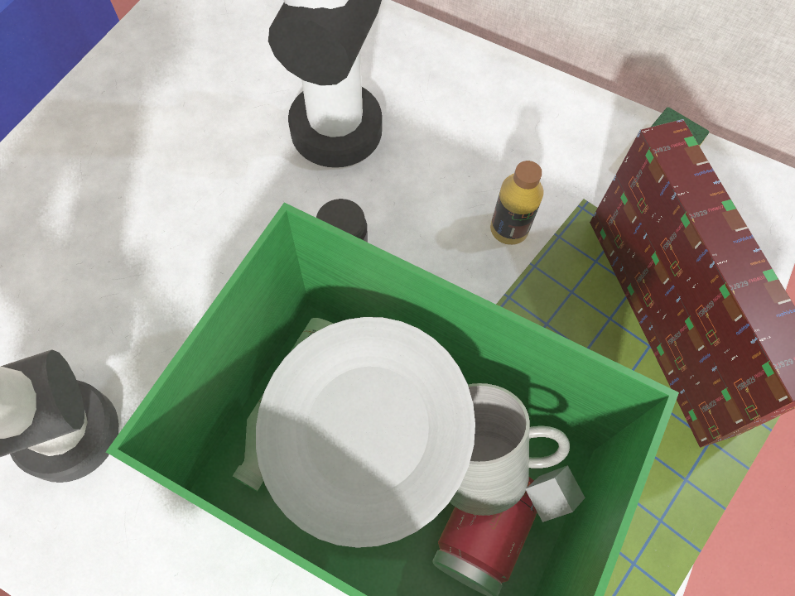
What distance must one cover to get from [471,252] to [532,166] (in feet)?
0.470

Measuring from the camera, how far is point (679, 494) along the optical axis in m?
0.738

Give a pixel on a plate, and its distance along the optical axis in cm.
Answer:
(365, 432), 61.6 cm

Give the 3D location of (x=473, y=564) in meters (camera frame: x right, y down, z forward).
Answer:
(0.071, 0.249, 0.634)

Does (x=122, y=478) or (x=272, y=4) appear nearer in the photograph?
(x=122, y=478)

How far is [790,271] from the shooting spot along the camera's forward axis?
0.857 metres

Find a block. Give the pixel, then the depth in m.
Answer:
(555, 493), 0.628 m

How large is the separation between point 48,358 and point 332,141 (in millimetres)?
434

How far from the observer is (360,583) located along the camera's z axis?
69.1 cm

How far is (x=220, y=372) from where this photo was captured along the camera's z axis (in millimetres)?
652

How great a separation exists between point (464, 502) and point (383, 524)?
90mm

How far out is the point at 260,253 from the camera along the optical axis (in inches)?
24.04

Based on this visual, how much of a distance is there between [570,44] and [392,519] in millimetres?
759

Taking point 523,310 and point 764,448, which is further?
point 764,448

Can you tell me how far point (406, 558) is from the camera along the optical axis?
0.702 meters

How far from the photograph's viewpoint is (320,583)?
0.694 meters

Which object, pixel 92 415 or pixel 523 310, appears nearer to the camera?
pixel 92 415

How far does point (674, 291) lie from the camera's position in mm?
725

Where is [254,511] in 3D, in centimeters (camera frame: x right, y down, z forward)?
(-15.1, 22.7, 71.8)
